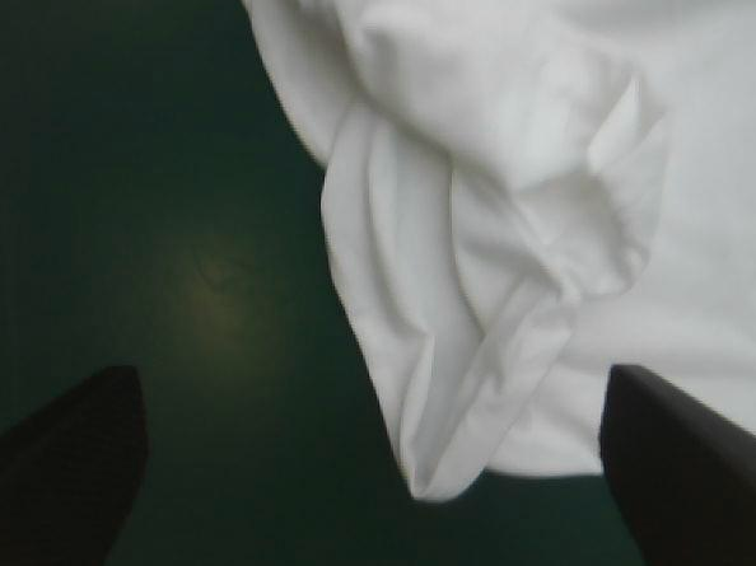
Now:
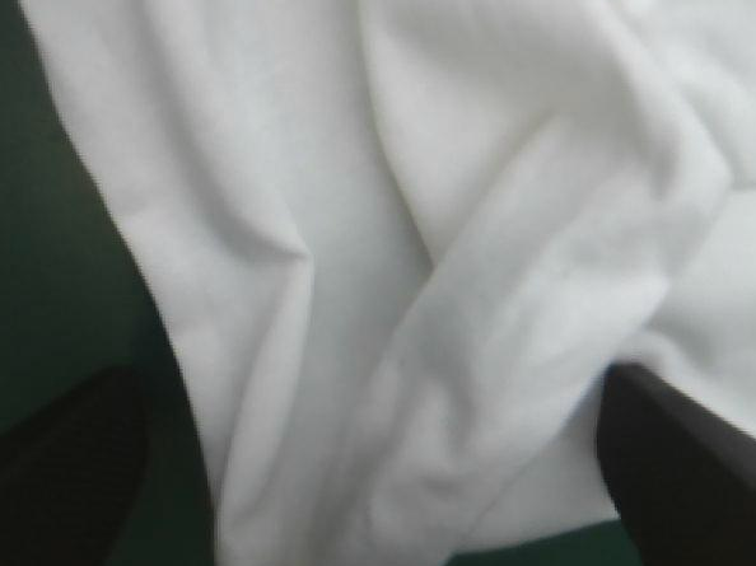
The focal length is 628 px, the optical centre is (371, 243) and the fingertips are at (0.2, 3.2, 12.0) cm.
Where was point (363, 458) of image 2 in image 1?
[462, 407]
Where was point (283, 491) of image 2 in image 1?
[428, 436]
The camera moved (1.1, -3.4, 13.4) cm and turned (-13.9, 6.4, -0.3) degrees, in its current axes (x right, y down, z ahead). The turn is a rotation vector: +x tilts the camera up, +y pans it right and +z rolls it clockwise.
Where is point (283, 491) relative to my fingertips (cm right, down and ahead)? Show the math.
In image 1: (428, 436)
Lens distortion: small
Corrected for the turn = (428, 436) rotated by (13.9, -6.4, 0.3) degrees = (356, 277)
Shift in y = 277 - 491 = -214 px
Pixels from centre = 277 - 243 = 34 px
Depth = (focal length * move down - pixels from centre * move ahead) / shift = (628 * (-3.4) - 34 * 13.4) / (-214) = (-2135.2 - 455.6) / (-214) = -2590.8 / (-214) = 12.1 cm
Right of the camera = (x - centre x) * depth / focal length = (283 - 371) * 12.1 / 628 = -1.7 cm
Down from the camera = (y - centre y) * depth / focal length = (491 - 243) * 12.1 / 628 = 4.8 cm
Offset = (right, down, depth) - fingertips = (-1.7, 4.8, 12.1) - (0.2, 3.2, 12.0) = (-1.9, 1.6, 0.1) cm
Between the fingers? maybe
